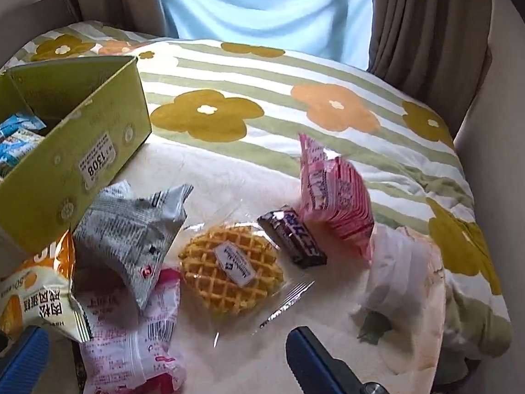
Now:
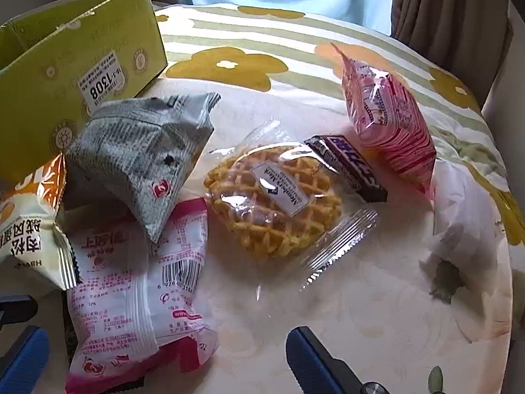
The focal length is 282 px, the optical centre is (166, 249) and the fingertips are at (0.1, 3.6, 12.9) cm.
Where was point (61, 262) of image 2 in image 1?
[77, 322]
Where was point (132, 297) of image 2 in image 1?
[127, 346]
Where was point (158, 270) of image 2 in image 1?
[144, 327]
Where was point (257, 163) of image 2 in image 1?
[219, 243]
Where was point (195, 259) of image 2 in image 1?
[170, 319]
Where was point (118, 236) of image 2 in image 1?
[114, 299]
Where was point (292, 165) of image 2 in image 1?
[245, 244]
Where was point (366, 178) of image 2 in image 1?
[307, 249]
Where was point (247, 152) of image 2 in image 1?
[212, 233]
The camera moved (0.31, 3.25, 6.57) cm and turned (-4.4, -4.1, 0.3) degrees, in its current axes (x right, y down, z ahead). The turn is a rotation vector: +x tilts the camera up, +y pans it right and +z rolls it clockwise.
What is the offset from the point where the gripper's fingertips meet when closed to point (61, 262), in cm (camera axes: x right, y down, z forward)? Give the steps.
Same point in image 1: (77, 322)
Lens distortion: small
Without the rotation = (77, 322) rotated by (4.4, 4.1, -0.3) degrees = (100, 299)
Shift in x = 100 - 61 = 39 px
Pixels from centre = 100 - 166 = -66 px
Depth = (focal length × move right - pixels from centre × move ahead) / shift = (282 × 0.31 - (-66) × 6.57) / 39 = (87.42 - (-433.62)) / 39 = 521.04 / 39 = 13.4 cm
Right of the camera ≈ -5.3 cm
Down from the camera ≈ 0.6 cm
From the fingertips = (right, down, depth) - fingertips = (-5.3, 0.6, 13.4) - (0.1, 3.6, 12.9) = (-5.4, -3.0, 0.5) cm
Between the fingers? no
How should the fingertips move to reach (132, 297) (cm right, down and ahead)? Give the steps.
Same point in image 1: (127, 346)
Lens distortion: too large to triangulate
Depth ≈ 13.9 cm
Right of the camera = (x - centre x) × depth / focal length = (132 - 166) × 13.9 / 282 = -1.7 cm
Down from the camera = (y - centre y) × depth / focal length = (297 - 249) × 13.9 / 282 = 2.4 cm
From the fingertips = (right, down, depth) - fingertips = (-1.7, 2.4, 13.9) - (0.1, 3.6, 12.9) = (-1.8, -1.2, 1.0) cm
Between the fingers? maybe
